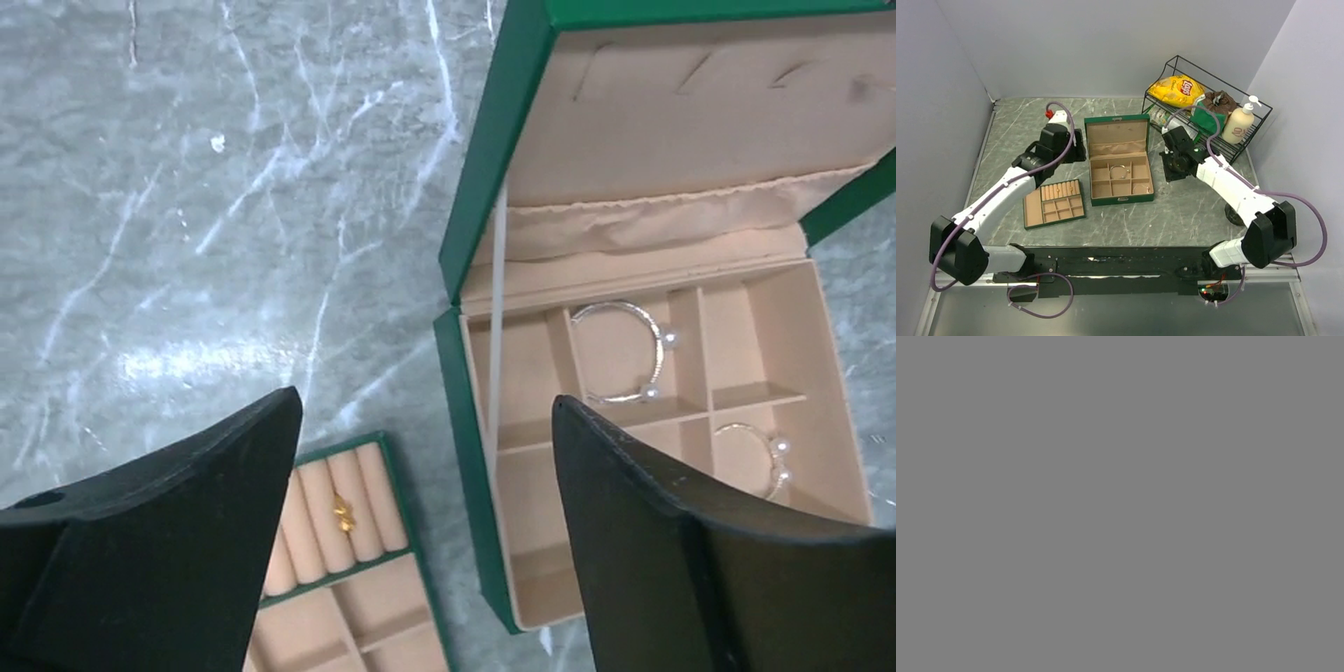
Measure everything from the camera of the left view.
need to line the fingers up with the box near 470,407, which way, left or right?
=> Right.
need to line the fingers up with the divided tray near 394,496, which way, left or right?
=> Left.
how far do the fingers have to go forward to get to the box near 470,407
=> 7.5 centimeters.
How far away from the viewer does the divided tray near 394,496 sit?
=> 30.9 centimeters.
